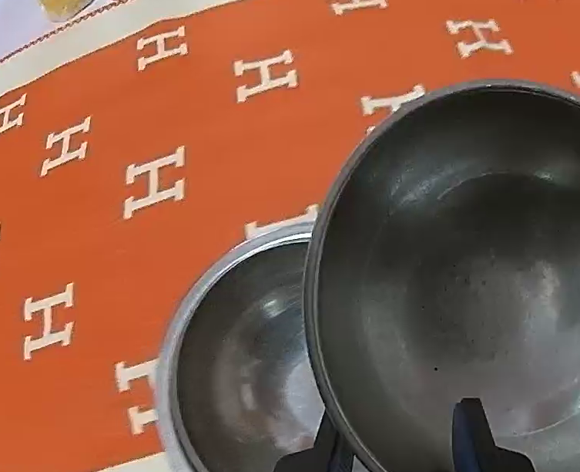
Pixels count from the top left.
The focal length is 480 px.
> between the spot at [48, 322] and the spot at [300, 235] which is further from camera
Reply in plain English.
The spot at [48, 322] is deeper.
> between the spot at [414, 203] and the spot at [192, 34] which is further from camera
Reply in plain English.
The spot at [192, 34] is deeper.
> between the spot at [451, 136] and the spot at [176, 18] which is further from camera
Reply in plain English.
The spot at [176, 18] is deeper.
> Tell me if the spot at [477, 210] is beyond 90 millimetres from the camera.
yes
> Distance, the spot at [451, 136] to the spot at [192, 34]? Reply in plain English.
It's about 344 millimetres.
